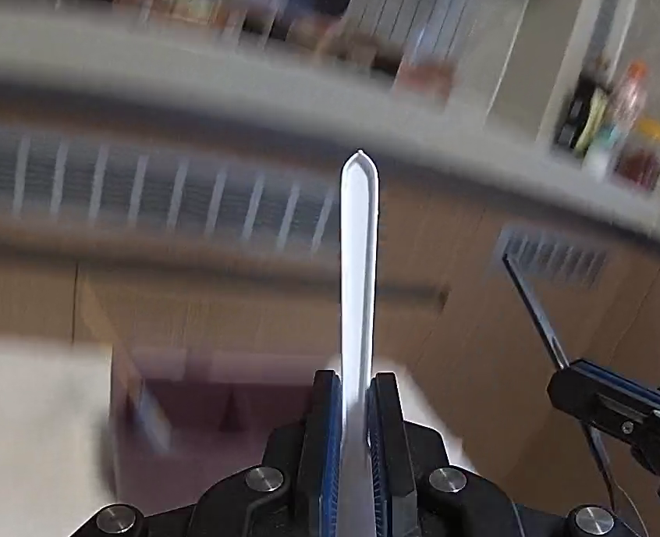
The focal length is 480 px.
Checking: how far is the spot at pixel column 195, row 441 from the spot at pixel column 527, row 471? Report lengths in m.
0.878
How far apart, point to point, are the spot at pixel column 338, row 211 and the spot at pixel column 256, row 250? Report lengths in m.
0.094
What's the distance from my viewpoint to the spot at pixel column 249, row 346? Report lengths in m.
0.536
